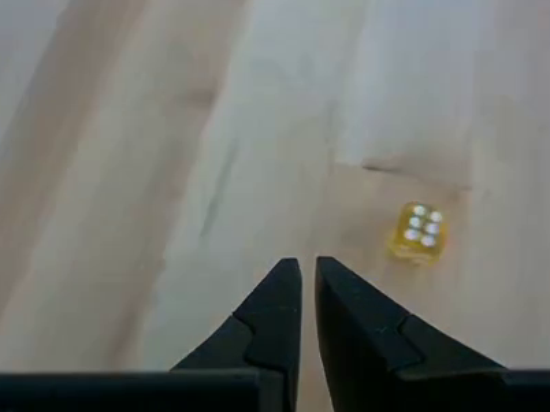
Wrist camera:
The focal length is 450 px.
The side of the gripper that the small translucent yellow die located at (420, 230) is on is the right.
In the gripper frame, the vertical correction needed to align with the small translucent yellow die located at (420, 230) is 0.5 cm up.
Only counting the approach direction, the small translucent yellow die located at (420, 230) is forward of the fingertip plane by 2.2 cm.
